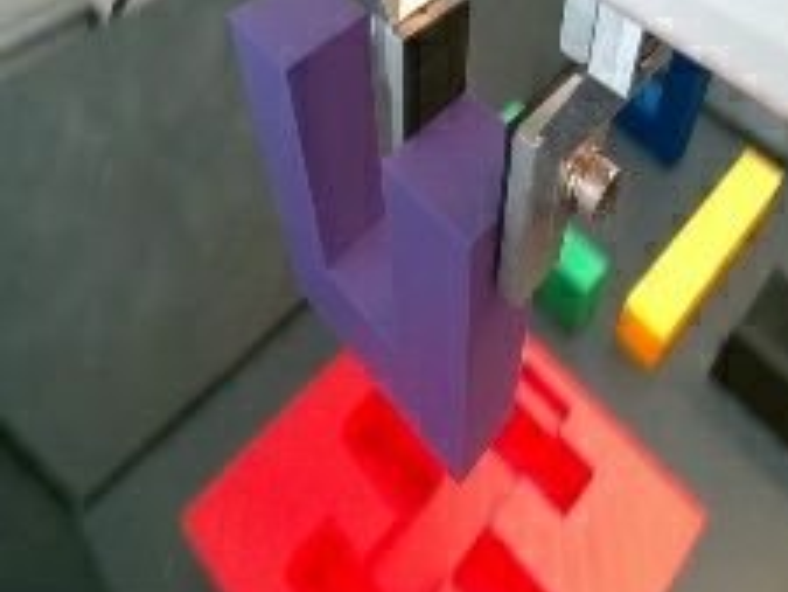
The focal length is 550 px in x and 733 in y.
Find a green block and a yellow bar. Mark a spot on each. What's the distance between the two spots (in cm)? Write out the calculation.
Green block: at (572, 288), depth ≈ 43.8 cm
Yellow bar: at (667, 296), depth ≈ 43.5 cm
Gap in the image plane ≈ 7.5 cm
Depth gap = 43.8 − 43.5 = 0.3 cm
Distance = √(gap in the image plane² + depth gap²) = √(7.5² + 0.3²) = 7.5 cm
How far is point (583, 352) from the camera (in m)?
0.46
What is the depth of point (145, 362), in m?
0.41
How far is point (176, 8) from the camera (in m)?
0.41
